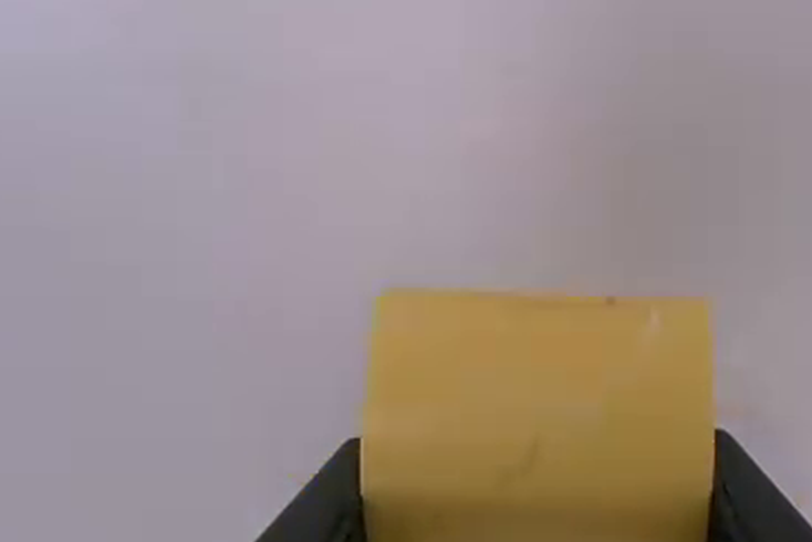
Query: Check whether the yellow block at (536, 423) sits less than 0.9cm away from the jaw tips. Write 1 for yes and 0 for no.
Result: 0
